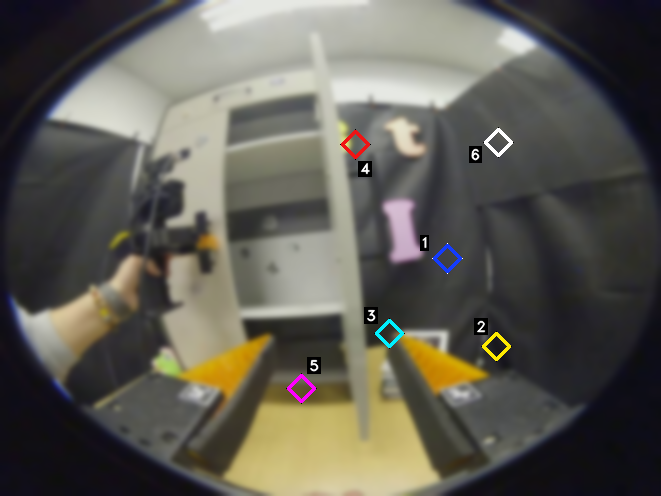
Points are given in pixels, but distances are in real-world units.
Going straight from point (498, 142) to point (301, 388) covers 131.2 cm.
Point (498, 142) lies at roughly 64.5 cm from the camera.
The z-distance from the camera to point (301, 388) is 54.7 cm.
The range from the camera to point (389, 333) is 93.6 cm.
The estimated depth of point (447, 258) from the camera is 92.1 cm.
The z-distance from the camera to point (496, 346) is 81.6 cm.
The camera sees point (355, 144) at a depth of 94.0 cm.
